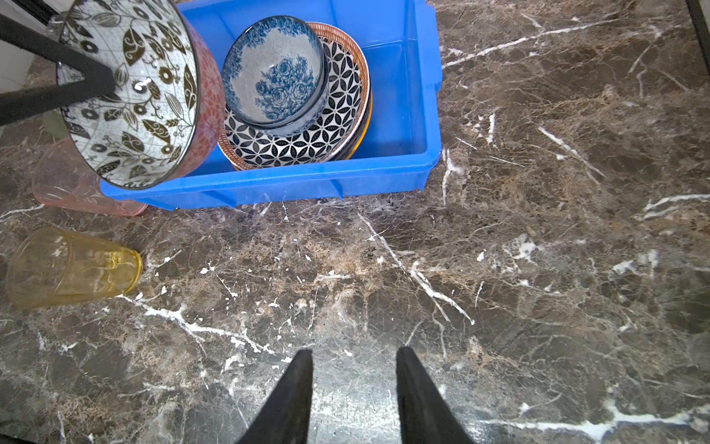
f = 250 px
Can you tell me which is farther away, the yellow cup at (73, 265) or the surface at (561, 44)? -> The surface at (561, 44) is farther.
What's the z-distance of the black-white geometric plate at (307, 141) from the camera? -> Looks like 315 mm.
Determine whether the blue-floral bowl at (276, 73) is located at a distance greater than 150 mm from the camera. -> Yes
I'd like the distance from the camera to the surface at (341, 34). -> I'd say 305 mm.
